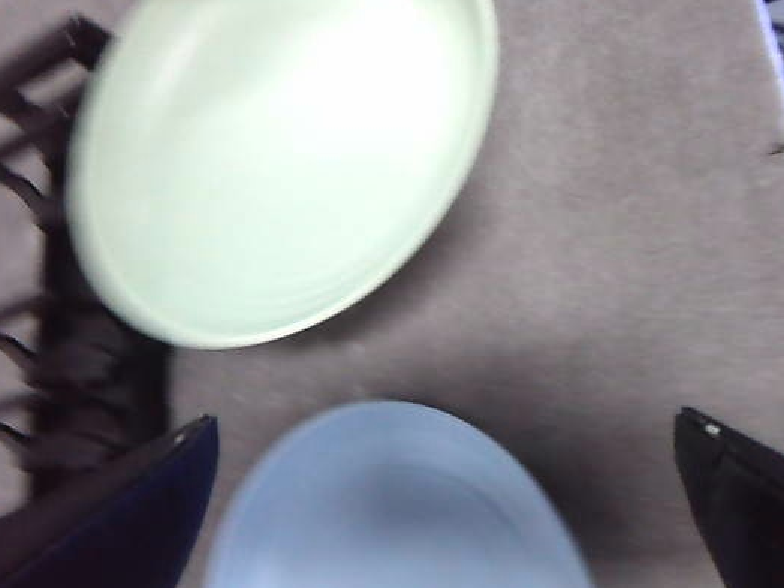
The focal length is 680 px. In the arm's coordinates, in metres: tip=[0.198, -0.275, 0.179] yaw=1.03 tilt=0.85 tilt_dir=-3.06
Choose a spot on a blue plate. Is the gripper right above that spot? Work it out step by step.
Blue plate: at (401, 537)
Going straight down, the gripper lands at: (687, 470)
Gap right in the picture ~ -0.132 m
Gap up in the picture ~ -0.028 m
Picture right, in the arm's axes = (cos(yaw), sin(yaw)) = (cos(1.03), sin(1.03)) = (0.515, 0.857)
Picture up, in the arm's axes = (-sin(yaw), cos(yaw)) = (-0.857, 0.515)
Move = gap right * picture right + gap up * picture up = -0.132 * (0.515, 0.857) + (-0.028) * (-0.857, 0.515) = (-0.044, -0.128) m
New position = tip + move = (0.198, -0.275) + (-0.044, -0.128) = (0.154, -0.403) m
Distance to move = sqrt((-0.044)**2 + (-0.128)**2) = 0.135 m
Lined up (within 0.02 m)? 0.135 >= 0.02, so no
